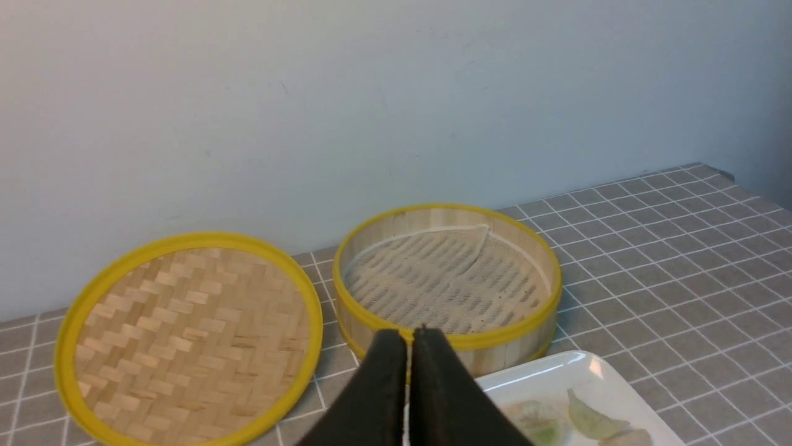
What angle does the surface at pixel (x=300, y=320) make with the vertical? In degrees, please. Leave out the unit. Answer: 65
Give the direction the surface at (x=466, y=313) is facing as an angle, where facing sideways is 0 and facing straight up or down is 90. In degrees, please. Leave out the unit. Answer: 89
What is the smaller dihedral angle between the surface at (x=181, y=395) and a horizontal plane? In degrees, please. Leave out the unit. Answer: 8
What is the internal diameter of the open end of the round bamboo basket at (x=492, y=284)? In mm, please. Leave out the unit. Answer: 247
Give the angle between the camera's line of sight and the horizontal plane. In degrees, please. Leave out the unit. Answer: 33
